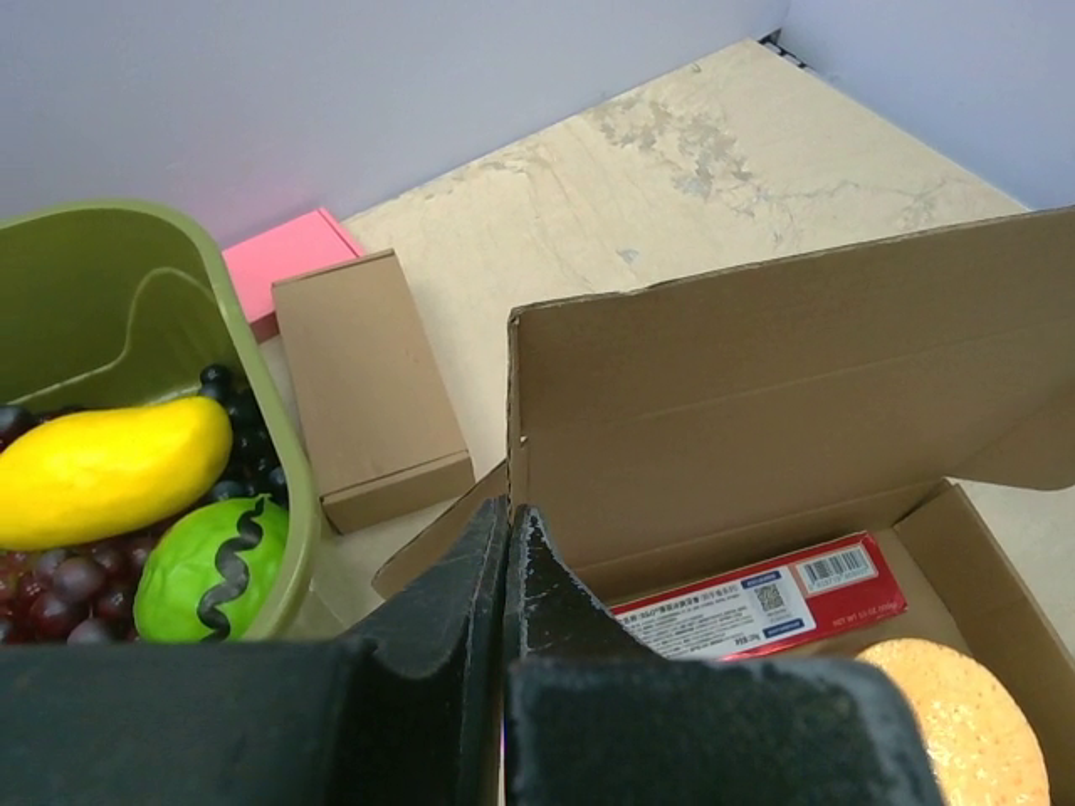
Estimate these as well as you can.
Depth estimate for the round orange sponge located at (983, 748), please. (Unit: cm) About 31.3 cm.
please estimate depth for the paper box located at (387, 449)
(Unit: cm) About 39.2 cm.
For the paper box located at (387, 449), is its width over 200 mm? No.
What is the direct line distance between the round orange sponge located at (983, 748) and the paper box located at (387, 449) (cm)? About 34.6 cm.
